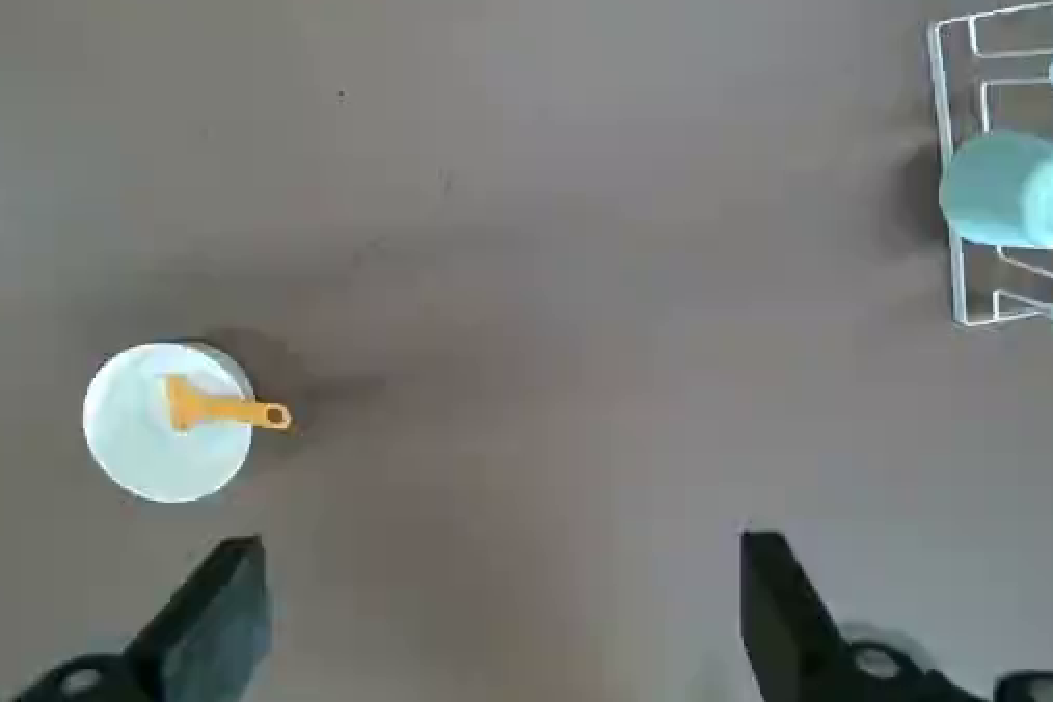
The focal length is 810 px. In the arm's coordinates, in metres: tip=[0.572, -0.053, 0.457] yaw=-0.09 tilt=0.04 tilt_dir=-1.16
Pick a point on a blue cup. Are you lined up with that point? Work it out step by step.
Blue cup: at (1016, 190)
Spot straight below the gripper: (535, 241)
Error right in the picture: about 0.282 m
Error up in the picture: about 0.045 m
Picture right, in the arm's axes = (cos(yaw), sin(yaw)) = (cos(-0.09), sin(-0.09)) = (0.996, -0.090)
Picture up, in the arm's axes = (-sin(yaw), cos(yaw)) = (0.090, 0.996)
Move = error right * picture right + error up * picture up = 0.282 * (0.996, -0.090) + 0.045 * (0.090, 0.996) = (0.285, 0.019) m
Target = tip + move = (0.572, -0.053) + (0.285, 0.019) = (0.857, -0.034) m
Distance to move = sqrt(0.285^2 + 0.019^2) = 0.286 m
Lined up (within 0.02 m)? 0.286 >= 0.02, so no
